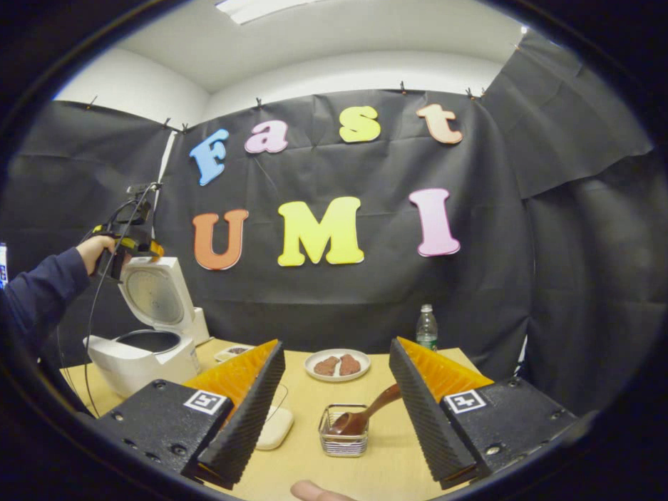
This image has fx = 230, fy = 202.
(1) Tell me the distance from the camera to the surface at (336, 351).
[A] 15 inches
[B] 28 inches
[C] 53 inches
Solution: [B]
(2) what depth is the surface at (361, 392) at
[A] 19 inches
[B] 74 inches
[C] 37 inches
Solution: [A]
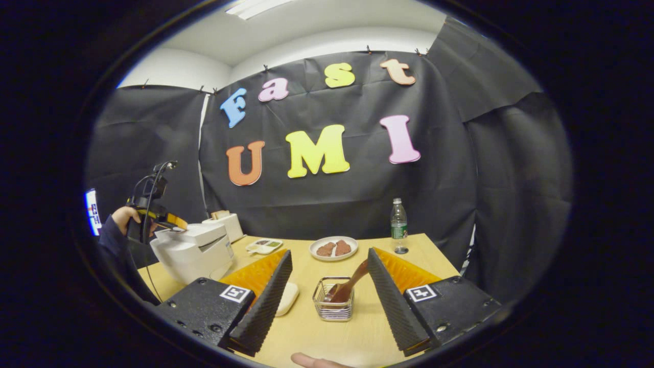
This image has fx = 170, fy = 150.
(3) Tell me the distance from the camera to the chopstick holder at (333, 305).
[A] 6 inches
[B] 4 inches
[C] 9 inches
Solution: [C]
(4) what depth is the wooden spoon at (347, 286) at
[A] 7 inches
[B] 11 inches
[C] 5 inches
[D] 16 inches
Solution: [B]
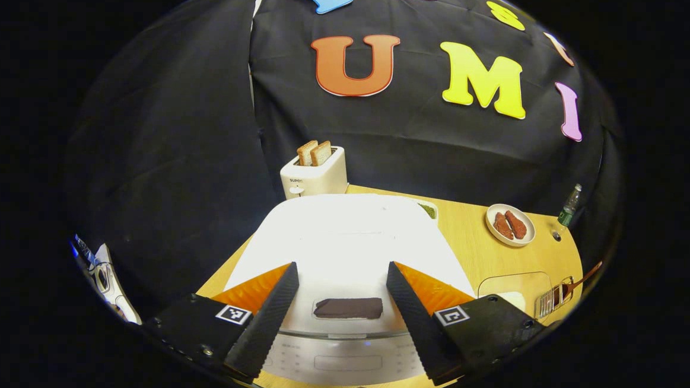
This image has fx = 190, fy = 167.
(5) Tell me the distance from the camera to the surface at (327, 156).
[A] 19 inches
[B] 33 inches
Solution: [A]
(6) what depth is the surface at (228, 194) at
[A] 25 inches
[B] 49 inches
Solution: [A]
